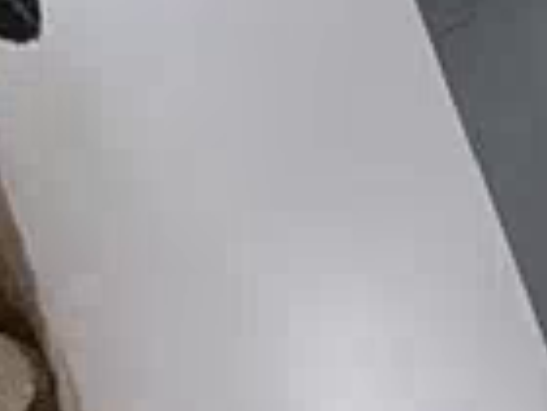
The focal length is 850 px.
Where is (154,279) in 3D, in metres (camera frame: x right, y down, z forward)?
(-0.040, 0.026, 0.298)

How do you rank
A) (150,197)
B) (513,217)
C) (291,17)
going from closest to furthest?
(150,197)
(291,17)
(513,217)

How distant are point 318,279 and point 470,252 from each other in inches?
3.92

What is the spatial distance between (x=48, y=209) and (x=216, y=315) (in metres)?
0.072

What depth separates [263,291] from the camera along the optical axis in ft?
1.072

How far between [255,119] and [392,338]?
0.375 ft

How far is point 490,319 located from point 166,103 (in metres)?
0.201

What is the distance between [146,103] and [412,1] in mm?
154

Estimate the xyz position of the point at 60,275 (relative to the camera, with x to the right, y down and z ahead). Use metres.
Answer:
(-0.067, 0.023, 0.278)

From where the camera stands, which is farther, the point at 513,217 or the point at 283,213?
the point at 513,217

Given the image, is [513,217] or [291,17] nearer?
[291,17]

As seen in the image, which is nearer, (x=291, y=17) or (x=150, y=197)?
(x=150, y=197)

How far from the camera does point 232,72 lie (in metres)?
0.327

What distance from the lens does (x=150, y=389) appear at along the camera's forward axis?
293 mm

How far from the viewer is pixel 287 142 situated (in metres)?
0.341

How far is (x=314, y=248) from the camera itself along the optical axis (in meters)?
0.344

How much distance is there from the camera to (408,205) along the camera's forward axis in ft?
1.248

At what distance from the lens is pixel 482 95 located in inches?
68.45

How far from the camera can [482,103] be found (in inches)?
68.36

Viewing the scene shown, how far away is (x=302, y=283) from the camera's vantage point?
0.339 metres

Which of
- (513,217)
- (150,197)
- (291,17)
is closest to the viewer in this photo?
(150,197)

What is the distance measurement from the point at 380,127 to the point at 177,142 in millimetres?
105

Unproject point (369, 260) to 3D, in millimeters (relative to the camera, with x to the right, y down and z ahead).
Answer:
(42, 24, 362)
